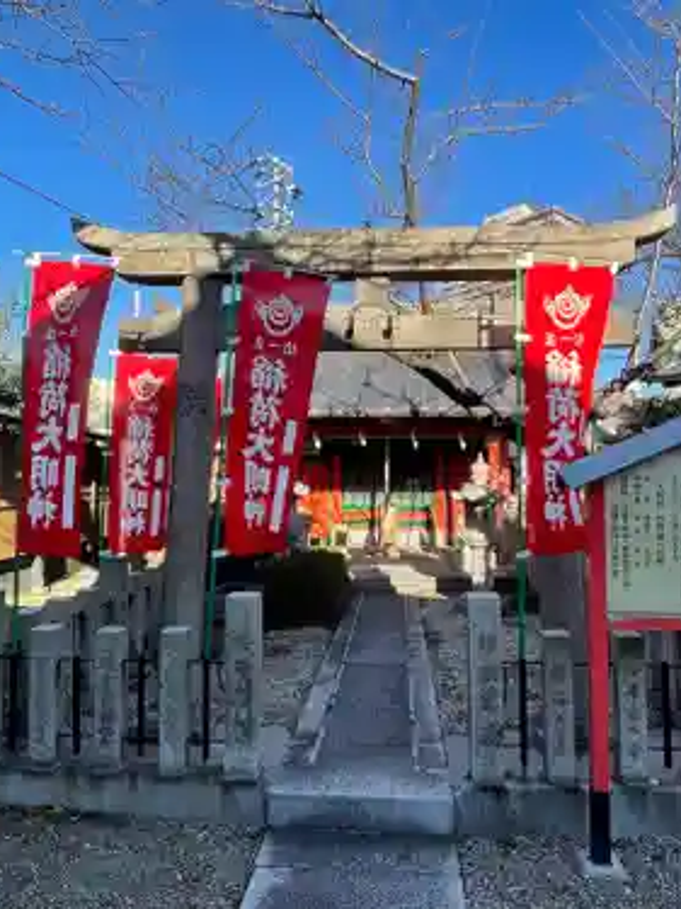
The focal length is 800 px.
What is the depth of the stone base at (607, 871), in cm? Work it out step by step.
Edges: (578, 870), (628, 873)
Actual span ≈ 26.0 cm
Span in pixels = sqrt((628 - 578)^2 + (873 - 870)^2) = 50 px
Depth = focal length * actual span / span in pixels = 800 * 26.0 / 50 = 416.0 cm
